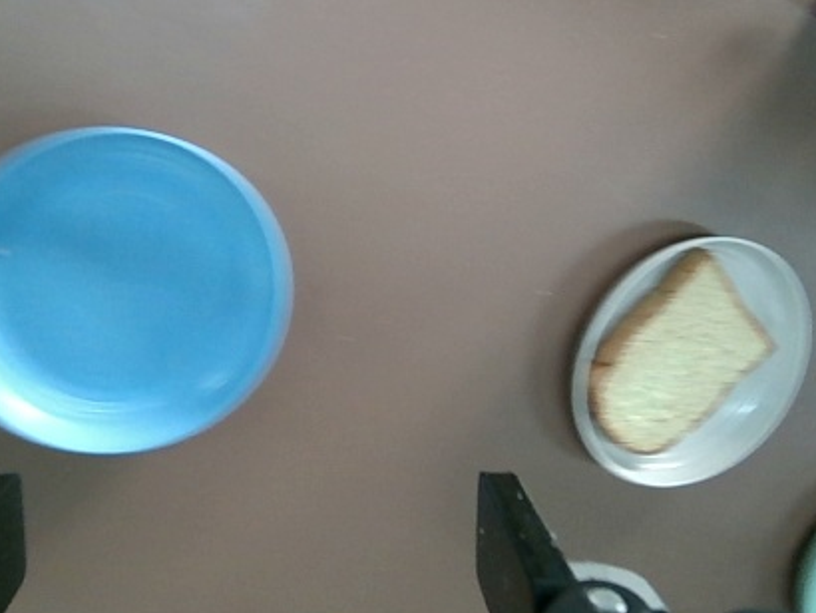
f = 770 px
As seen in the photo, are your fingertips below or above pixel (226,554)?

Above.

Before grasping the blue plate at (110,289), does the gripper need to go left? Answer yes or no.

Yes.

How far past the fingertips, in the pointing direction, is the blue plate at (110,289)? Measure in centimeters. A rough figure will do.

30 cm.

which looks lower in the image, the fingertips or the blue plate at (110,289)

The fingertips.

